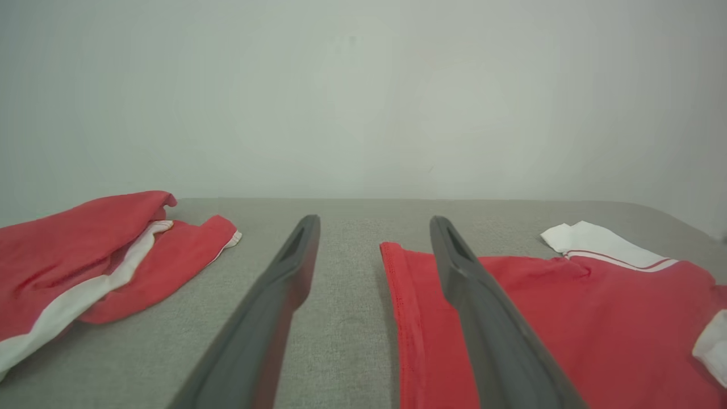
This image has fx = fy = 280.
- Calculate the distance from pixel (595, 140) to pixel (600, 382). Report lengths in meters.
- 0.693 m
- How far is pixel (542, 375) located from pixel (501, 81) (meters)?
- 0.659 m
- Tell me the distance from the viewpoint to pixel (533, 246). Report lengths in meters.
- 0.352 m
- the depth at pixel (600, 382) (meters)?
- 0.201 m
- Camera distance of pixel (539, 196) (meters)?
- 0.720 m
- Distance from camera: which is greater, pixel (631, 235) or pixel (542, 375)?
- pixel (631, 235)
